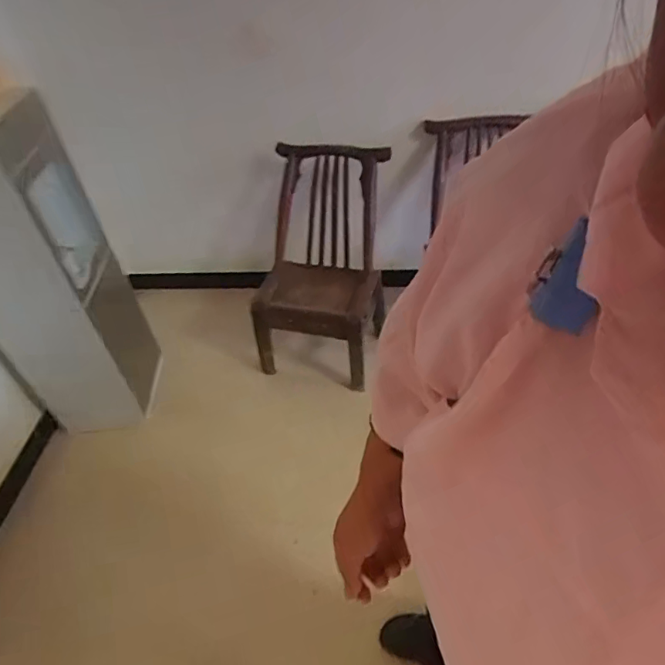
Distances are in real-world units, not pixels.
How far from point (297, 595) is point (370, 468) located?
0.994 meters

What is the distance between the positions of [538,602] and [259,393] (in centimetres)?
164.1

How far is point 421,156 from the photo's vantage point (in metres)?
1.657

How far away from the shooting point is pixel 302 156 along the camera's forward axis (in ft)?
5.264

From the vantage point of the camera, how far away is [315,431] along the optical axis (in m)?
1.675

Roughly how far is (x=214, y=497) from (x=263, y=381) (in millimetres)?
506

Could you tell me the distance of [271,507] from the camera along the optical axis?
58.99 inches

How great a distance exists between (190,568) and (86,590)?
0.809ft

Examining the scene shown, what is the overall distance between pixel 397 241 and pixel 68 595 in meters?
1.524

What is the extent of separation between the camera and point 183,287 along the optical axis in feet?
8.199

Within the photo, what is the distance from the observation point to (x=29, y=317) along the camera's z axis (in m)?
1.433

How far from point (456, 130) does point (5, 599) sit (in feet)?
5.622

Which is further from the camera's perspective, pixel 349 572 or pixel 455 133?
pixel 455 133

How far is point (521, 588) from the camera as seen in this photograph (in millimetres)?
233

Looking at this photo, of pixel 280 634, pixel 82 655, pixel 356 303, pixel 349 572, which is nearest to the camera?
pixel 349 572

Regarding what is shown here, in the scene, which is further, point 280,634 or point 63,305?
point 63,305

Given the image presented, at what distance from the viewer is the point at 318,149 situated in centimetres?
165.3

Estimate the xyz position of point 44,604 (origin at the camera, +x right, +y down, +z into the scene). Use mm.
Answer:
(-675, 637, 1166)

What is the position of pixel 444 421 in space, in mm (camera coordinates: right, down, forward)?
(58, 46, 257)

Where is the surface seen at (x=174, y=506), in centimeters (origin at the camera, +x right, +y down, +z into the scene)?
(-44.3, 48.8, 139.7)

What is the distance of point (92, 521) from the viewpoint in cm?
125.7

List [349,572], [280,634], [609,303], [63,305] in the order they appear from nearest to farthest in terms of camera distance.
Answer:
[609,303], [349,572], [280,634], [63,305]

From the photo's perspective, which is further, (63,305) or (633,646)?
(63,305)
